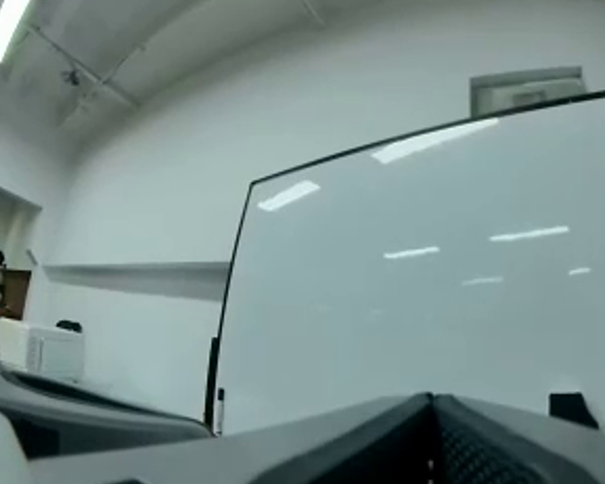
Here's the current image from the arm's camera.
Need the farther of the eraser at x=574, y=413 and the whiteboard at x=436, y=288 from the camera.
The whiteboard

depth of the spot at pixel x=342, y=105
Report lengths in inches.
56.0 inches

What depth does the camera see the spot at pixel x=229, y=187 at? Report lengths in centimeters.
168.2 centimeters

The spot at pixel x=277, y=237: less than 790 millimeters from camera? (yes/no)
No

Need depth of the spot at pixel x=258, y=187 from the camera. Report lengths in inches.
47.9 inches

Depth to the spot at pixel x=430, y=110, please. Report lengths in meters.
1.122 meters

